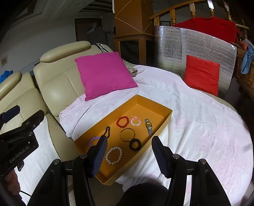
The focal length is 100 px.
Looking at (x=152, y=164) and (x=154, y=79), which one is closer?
(x=152, y=164)

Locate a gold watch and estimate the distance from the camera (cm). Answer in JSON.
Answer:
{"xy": [149, 127], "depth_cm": 38.5}

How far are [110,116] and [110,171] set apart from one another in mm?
228

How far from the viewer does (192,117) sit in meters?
0.41

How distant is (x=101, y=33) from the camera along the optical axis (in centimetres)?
324.3

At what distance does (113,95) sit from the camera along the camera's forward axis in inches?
25.04

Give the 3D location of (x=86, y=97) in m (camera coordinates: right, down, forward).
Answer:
(-0.286, -0.093, 0.617)

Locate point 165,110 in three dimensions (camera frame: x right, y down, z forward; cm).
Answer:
(15.9, -0.4, 39.7)

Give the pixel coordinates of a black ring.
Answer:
(135, 143)

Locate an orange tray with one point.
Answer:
(165, 118)

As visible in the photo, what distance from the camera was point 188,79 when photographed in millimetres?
789

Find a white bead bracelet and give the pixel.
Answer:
(113,155)

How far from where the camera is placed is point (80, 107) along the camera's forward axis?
1.883ft

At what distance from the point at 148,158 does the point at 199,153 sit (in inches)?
7.94

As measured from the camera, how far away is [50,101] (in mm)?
534

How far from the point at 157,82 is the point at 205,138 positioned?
1.812 ft

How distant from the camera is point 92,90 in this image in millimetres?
604

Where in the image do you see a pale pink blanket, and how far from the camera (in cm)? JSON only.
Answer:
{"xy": [198, 120], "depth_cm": 39.2}

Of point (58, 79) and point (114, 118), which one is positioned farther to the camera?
point (58, 79)

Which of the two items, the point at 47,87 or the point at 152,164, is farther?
the point at 47,87

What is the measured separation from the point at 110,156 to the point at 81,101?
0.45m

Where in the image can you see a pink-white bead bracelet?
(135, 121)

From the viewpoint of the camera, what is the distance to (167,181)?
0.23 m
